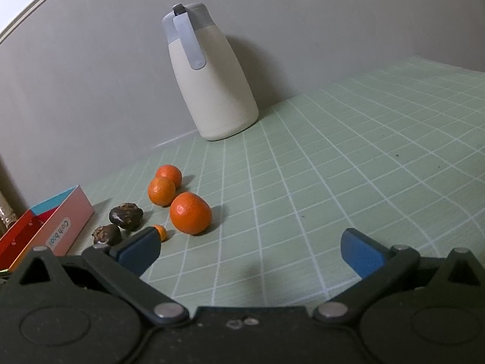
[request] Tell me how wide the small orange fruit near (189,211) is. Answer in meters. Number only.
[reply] 0.043
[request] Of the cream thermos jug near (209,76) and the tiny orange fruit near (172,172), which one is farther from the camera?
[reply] cream thermos jug
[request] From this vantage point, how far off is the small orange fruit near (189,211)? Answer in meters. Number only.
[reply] 0.266
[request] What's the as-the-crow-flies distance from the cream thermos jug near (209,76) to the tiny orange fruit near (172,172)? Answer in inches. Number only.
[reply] 8.0
